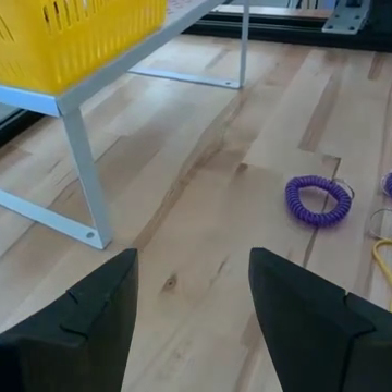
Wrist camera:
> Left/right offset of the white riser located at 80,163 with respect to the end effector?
About 66 millimeters left, I think.
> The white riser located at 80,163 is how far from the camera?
Close to 231 millimeters.
